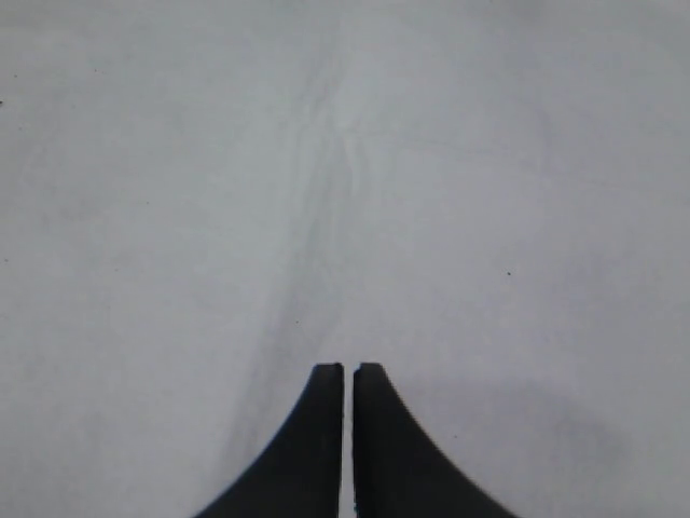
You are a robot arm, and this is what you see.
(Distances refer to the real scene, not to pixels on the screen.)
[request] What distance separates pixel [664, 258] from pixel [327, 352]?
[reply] around 0.175 m
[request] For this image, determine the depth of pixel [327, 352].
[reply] around 0.209 m
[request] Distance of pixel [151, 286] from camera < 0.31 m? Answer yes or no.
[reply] yes
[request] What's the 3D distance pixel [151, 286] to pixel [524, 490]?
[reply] around 0.162 m
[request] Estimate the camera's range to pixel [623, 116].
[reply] around 0.319 m
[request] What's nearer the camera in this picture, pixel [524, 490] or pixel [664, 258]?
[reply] pixel [524, 490]
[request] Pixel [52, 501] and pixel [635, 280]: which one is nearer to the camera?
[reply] pixel [52, 501]
